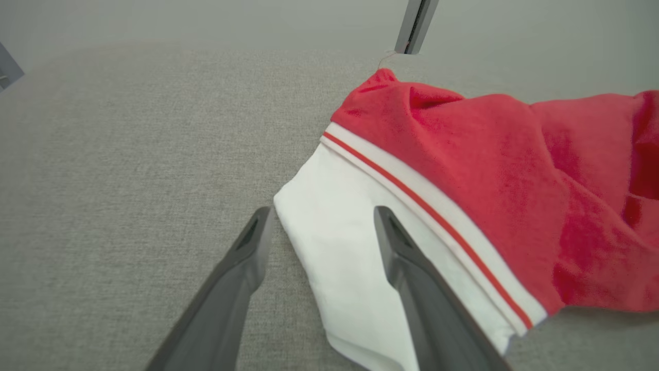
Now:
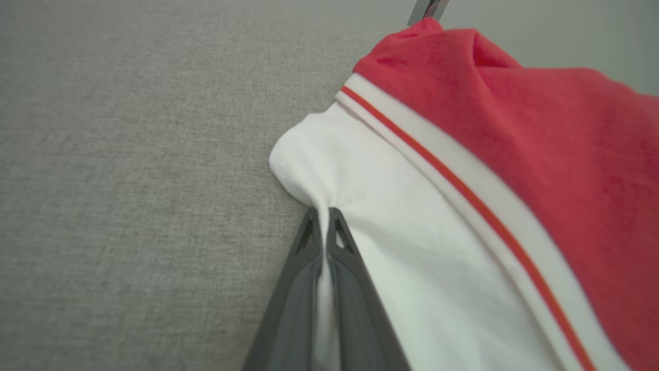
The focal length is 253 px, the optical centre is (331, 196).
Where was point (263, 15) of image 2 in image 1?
[268, 64]
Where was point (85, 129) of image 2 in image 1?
[159, 161]
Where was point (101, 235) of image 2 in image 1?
[181, 225]
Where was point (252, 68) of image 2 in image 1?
[263, 109]
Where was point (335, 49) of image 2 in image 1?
[324, 86]
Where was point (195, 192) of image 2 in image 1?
[234, 196]
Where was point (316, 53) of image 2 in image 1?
[309, 92]
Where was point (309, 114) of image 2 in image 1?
[304, 139]
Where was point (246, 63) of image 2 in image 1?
[259, 106]
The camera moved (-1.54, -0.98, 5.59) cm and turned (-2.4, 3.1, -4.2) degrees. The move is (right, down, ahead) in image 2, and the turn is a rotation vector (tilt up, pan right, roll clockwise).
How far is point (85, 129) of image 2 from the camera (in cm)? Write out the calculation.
Match in image 1: (159, 161)
Lens distortion: too large to triangulate
Estimated depth ~ 10.6 cm
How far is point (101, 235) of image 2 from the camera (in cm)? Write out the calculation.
Match in image 1: (181, 225)
Lens distortion: too large to triangulate
Estimated depth ~ 8.4 cm
